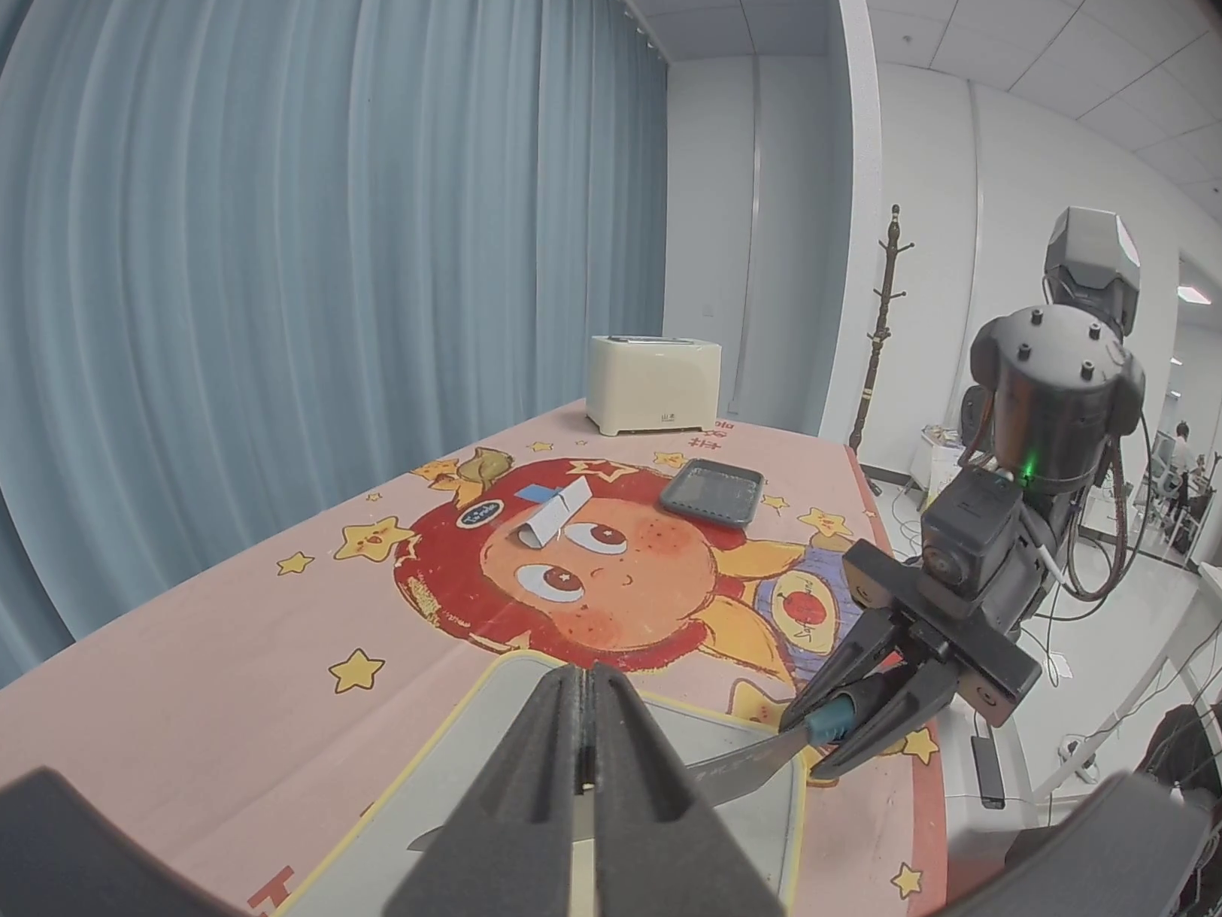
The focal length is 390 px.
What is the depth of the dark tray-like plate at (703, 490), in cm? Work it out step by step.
True size ≈ 11.2 cm
Endpoints: (669, 482), (759, 503)
Apparent size = √((759 - 669)² + (503 - 482)²) = 92 px
Distance from the camera = focal length × true size / apparent size = 390 × 11.2 / 92 = 47.5 cm
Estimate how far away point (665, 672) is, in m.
0.23
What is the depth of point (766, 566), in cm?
33.9
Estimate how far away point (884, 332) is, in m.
1.90
